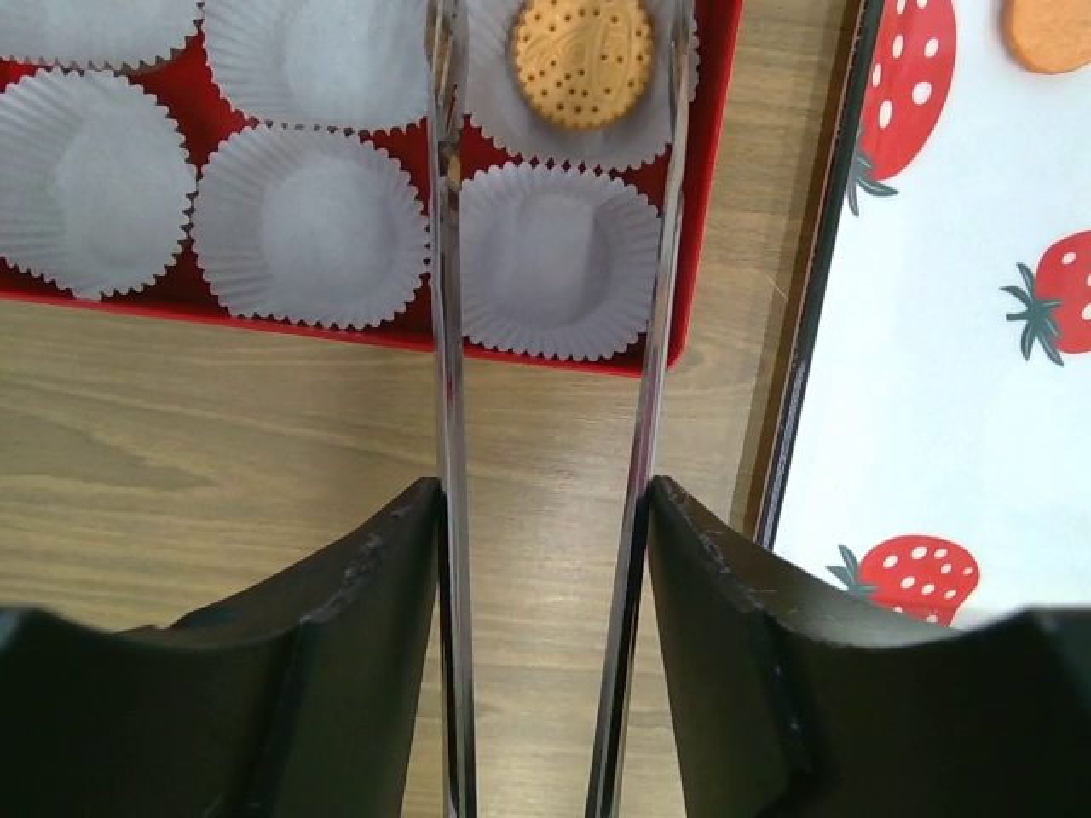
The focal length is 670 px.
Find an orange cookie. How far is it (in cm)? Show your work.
Position in the image: (585, 51)
Endpoints: (515, 64), (652, 64)
Size in the image = 652 - 515 = 137 px
True size ≈ 4.6 cm
Distance from the camera = focal length × true size / size in the image = 670 × 4.6 / 137 = 22.5 cm
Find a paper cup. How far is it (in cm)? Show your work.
Position in the image: (558, 242)
Endpoints: (547, 357), (565, 170)
Size in the image = √((565 - 547)² + (357 - 170)²) = 188 px
True size ≈ 6.5 cm
Distance from the camera = focal length × true size / size in the image = 670 × 6.5 / 188 = 23.2 cm
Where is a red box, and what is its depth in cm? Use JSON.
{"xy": [183, 86], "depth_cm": 22.9}
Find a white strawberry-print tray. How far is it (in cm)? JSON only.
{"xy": [929, 493], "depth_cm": 26.9}
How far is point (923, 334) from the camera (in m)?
0.256
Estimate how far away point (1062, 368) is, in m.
0.259
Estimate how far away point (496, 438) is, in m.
0.268
